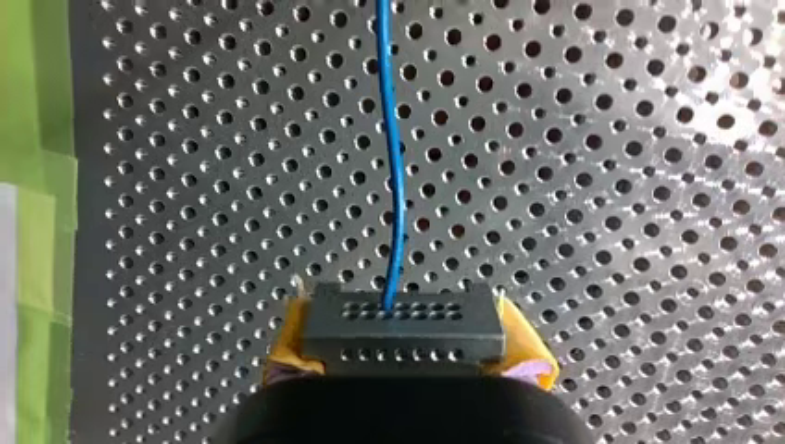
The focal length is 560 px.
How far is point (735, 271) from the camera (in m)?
0.30
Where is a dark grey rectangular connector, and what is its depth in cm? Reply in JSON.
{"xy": [437, 335], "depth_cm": 11.1}
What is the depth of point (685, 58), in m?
0.27
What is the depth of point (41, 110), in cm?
33.1
